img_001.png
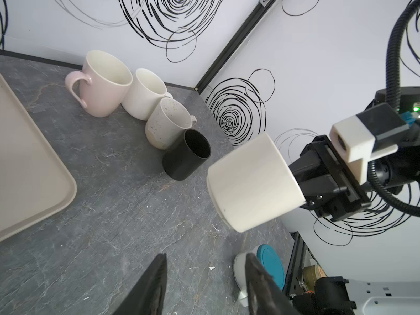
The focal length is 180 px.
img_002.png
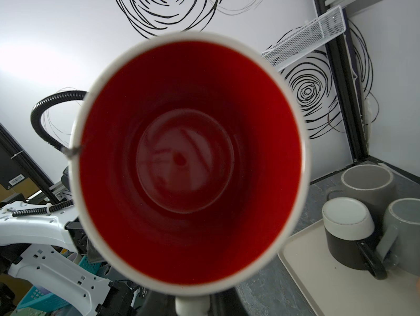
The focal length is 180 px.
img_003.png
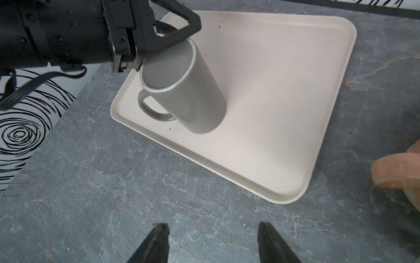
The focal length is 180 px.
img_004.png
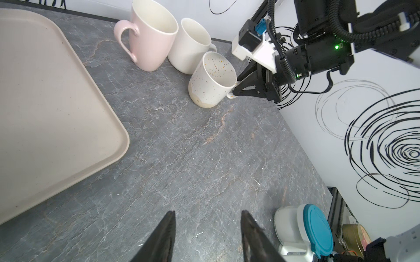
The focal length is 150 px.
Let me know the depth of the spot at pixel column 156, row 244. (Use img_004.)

2.6 in

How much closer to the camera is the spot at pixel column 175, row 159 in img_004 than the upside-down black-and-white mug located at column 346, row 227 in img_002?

2.5 in

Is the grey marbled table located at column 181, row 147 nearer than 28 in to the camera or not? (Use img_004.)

Yes

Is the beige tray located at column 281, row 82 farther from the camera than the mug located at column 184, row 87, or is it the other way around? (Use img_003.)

The beige tray

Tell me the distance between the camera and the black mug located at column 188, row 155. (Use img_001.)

14.9 in

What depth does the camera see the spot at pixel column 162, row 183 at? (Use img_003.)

11.3 in

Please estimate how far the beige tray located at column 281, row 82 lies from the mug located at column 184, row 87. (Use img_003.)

6.2 in

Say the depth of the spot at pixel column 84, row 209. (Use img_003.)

12.8 in

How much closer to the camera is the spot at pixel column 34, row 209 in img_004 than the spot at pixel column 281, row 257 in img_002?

11.1 in

